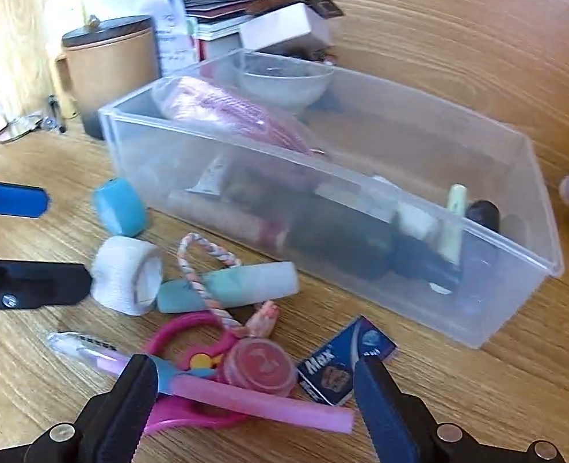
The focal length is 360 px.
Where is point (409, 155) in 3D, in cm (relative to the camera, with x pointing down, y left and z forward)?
(-6.5, -10.5, 28.3)

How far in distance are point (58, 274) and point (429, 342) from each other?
0.590 ft

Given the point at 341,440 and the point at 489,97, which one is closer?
the point at 341,440

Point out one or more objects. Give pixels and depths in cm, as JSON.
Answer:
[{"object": "pink stick", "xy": [260, 400], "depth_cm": 12.2}, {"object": "scissors", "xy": [197, 353], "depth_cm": 15.2}]

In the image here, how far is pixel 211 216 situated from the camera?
0.210 metres

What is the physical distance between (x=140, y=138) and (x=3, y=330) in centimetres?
14.1

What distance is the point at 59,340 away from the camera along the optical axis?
14.2cm

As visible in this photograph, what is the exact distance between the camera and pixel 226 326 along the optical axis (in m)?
0.156

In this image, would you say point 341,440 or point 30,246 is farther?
point 30,246

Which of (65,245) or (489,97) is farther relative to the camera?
(489,97)

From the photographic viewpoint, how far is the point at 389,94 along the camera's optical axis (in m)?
0.260

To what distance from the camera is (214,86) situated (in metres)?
0.171

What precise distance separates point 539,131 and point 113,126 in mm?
389

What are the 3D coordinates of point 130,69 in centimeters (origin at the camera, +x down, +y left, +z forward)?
(-15.0, 13.4, 27.7)

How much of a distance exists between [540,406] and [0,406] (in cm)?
29.0

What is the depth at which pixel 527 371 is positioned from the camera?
15.9 cm

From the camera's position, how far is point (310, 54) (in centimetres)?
33.3

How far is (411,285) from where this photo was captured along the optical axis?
16.7 centimetres
